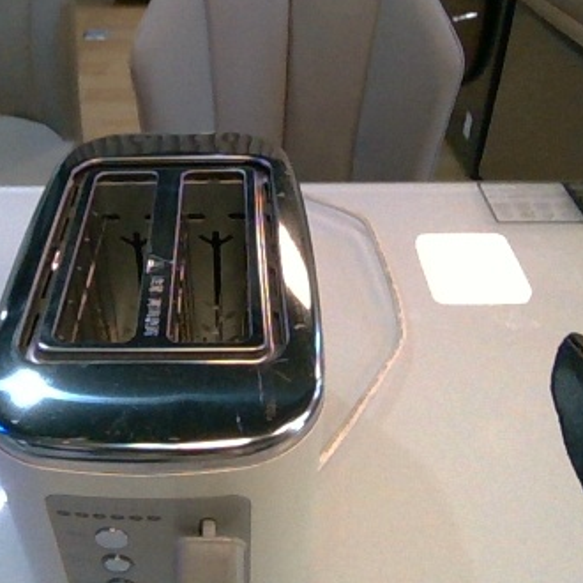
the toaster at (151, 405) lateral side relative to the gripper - Left
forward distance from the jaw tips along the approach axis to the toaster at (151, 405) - 125 millimetres
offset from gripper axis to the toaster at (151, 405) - Left 31 millimetres and down 142 millimetres
